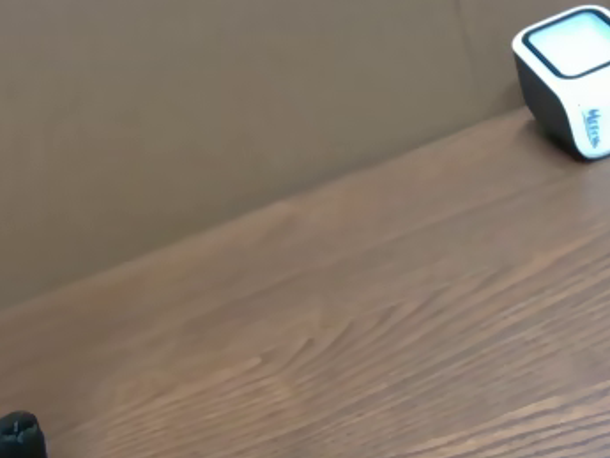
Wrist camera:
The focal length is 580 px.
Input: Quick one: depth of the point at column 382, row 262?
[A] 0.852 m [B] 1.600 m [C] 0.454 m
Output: C
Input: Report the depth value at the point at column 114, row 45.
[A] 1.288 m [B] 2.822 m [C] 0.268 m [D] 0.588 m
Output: D
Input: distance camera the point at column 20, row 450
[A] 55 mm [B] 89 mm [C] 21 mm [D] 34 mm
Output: B
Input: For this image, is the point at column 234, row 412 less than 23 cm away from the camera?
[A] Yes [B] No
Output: B
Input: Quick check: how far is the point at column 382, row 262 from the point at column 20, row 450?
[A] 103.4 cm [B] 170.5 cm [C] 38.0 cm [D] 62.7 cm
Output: C
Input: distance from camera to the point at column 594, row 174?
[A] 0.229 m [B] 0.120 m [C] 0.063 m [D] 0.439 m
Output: D
